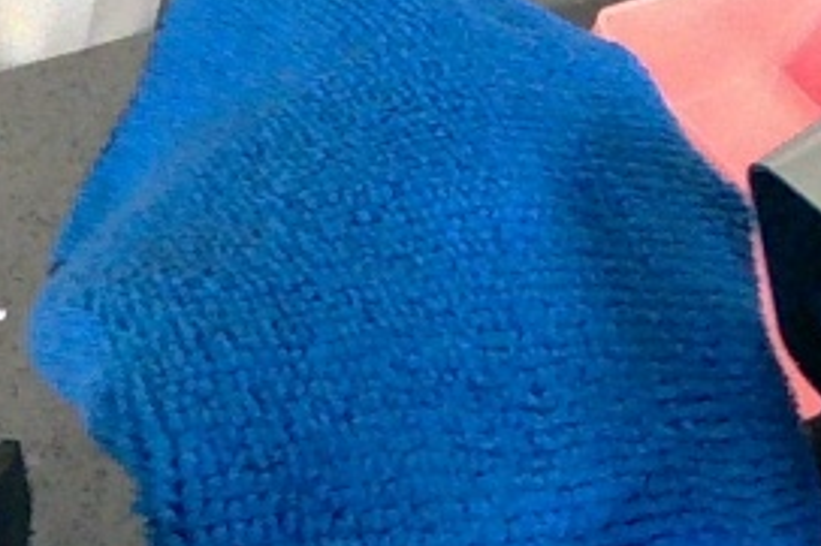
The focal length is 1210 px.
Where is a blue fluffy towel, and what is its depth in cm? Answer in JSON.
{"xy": [402, 315], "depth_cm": 11.5}
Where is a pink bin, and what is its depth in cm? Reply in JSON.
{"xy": [750, 49], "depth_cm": 71.9}
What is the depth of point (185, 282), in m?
0.110
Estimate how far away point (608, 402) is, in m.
0.118
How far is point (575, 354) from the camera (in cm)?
12.0
